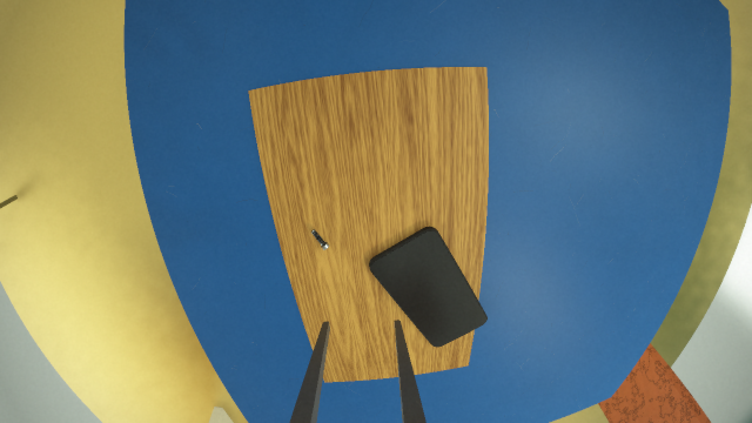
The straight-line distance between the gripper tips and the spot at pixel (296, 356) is 266 millimeters.
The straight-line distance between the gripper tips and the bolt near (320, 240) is 144 millimeters.
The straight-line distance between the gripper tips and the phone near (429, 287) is 173 millimeters.
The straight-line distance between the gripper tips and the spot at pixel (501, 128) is 211 millimeters.
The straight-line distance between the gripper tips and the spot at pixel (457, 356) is 289 millimeters.
